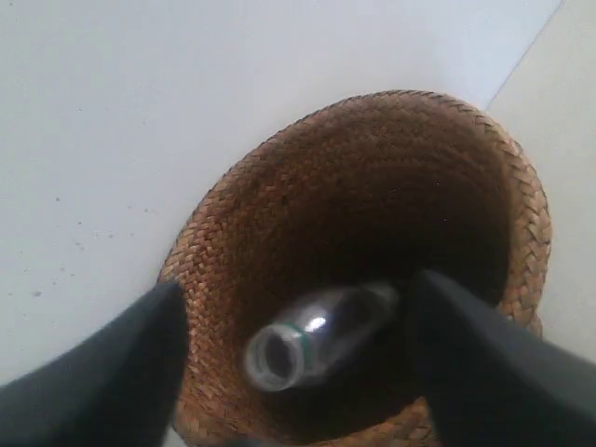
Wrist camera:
[request] Verify: point (189, 195) has smaller depth from the camera than point (105, 19). (Y/N)
[reply] N.
[request] I'd like the distance from the camera to the wicker basket at (232, 242). (Unit: millimetres)
[reply] 396 mm.
[request] Now find how far point (474, 162) is from the wicker basket at (232, 242). (Unit: millimetres)
[reply] 204 mm.
[request] nearer the camera? point (237, 226) or point (474, 162)
[reply] Point (474, 162).
